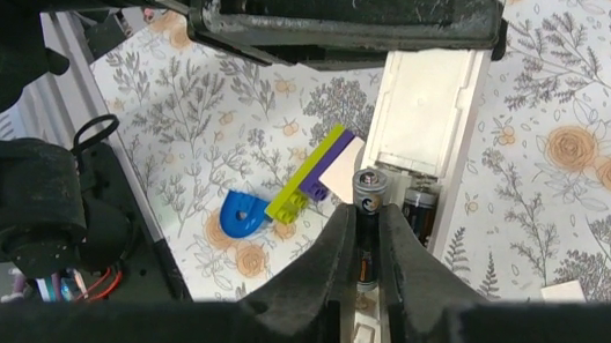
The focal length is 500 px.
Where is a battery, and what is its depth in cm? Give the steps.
Position in the image: (370, 183)
Edge pixels: (370, 169), (370, 290)
Span in pixels = 290 − 169 = 121 px
True span ≈ 3.7 cm
Depth = focal length × true span ÷ span in pixels = 500 × 3.7 ÷ 121 = 15.3 cm
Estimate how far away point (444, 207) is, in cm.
15.1
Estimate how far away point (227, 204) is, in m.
0.442
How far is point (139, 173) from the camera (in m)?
0.485
